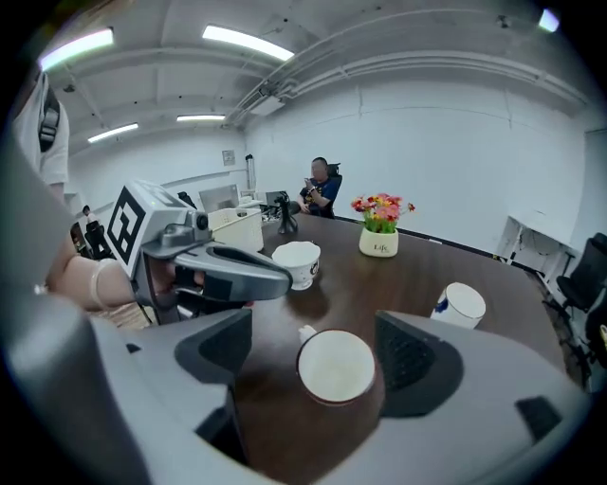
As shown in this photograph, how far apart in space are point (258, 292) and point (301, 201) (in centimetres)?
169.1

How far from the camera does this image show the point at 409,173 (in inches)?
74.58

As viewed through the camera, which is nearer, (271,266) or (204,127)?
(271,266)

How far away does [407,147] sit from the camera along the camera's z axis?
5.737 ft

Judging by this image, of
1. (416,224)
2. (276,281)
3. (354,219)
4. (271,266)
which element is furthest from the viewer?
(354,219)

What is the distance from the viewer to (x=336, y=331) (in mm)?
145

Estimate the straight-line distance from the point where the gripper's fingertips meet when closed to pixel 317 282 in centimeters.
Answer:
24.6

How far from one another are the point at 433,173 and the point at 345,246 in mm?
2329

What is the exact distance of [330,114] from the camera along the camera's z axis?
7.500ft

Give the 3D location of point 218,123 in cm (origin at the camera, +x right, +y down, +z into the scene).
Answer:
(-297.6, -379.2, 333.3)

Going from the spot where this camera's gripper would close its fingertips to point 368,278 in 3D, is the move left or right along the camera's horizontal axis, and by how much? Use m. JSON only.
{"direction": "right", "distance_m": 0.154}

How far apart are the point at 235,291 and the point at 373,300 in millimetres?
276

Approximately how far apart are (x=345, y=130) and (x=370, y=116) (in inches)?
20.85

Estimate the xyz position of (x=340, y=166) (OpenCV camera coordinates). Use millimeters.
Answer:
(598, -1493, 2621)

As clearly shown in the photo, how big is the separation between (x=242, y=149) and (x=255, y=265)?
603.5 cm

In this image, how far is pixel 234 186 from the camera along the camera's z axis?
128.2 cm

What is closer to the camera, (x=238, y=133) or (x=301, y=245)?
(x=301, y=245)

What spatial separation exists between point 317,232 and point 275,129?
4.209 m

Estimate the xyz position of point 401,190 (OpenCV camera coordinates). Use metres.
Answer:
(1.516, -0.839, 2.079)

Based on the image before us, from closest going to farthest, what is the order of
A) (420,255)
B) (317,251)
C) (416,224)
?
1. (317,251)
2. (420,255)
3. (416,224)

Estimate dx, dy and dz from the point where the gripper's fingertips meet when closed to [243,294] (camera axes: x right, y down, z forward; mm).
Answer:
(-50, -8, 3)

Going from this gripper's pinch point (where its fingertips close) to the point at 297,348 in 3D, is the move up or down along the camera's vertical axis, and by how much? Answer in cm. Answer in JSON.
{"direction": "down", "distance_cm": 12.5}

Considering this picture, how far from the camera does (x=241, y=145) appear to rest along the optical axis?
14.324 ft

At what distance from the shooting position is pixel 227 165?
13.888ft

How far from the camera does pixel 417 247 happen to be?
0.451m

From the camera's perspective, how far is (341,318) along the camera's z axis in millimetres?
250

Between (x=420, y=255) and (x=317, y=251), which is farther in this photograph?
(x=420, y=255)
